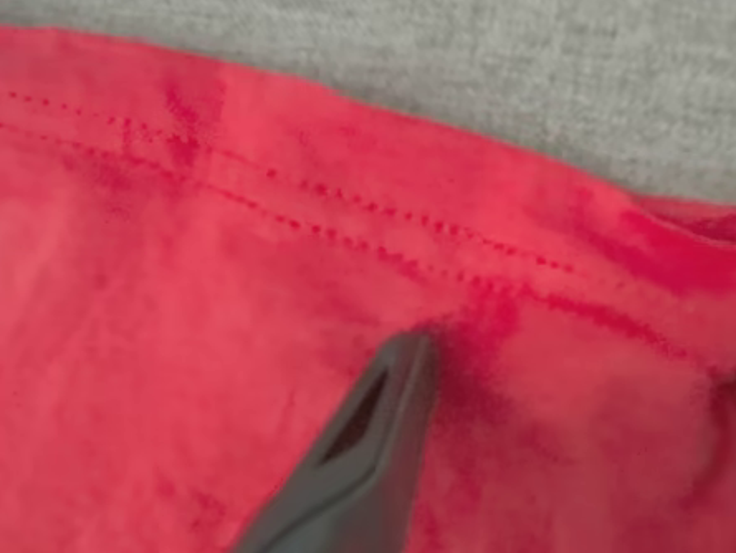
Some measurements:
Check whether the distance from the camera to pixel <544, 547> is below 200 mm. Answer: yes
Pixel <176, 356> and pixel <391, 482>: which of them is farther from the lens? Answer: pixel <176, 356>
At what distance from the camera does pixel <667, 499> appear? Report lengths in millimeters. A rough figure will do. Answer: 88 mm
